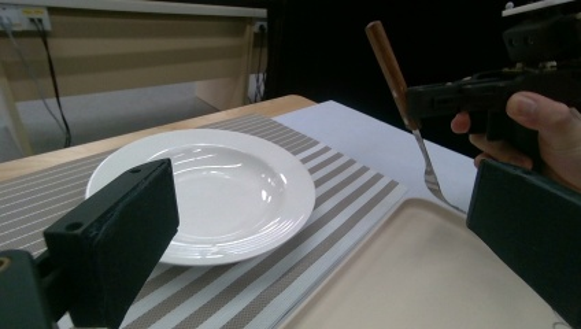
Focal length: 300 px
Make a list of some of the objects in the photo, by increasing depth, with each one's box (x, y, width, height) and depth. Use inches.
- beige tray: [282, 199, 276, 130], 11.2 in
- white plate: [86, 129, 229, 137], 13.1 in
- striped placemat: [0, 115, 407, 214], 14.5 in

